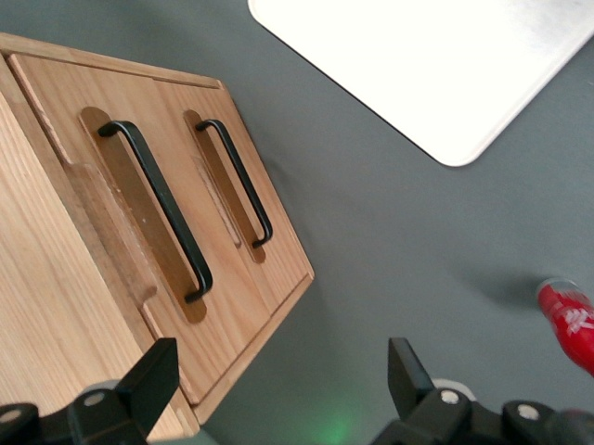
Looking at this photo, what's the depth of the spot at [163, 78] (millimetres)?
I'd estimate 425 millimetres.
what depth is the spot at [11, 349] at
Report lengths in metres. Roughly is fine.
Maybe 0.33 metres.
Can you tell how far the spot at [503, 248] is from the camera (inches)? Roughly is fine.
Somewhere near 19 inches.
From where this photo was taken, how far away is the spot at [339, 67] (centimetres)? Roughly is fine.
The camera is 49 centimetres from the spot at [339, 67].
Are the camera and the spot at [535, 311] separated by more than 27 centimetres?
yes
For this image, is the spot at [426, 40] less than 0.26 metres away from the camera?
no
